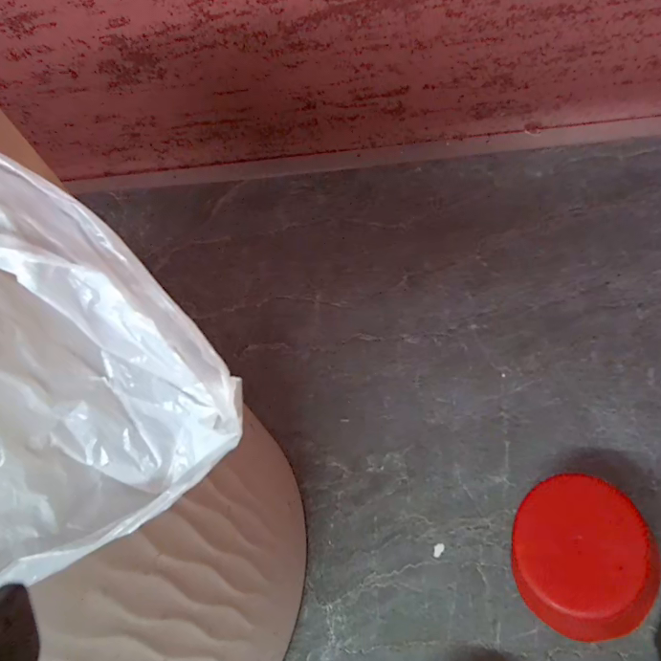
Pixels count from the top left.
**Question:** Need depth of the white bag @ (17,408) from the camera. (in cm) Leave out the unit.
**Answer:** 16.3

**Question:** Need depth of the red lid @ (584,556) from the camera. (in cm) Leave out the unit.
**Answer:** 31.0

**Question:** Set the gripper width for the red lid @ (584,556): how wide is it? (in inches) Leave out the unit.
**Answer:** 2.6

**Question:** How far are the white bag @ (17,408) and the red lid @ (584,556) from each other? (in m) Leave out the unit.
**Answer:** 0.266

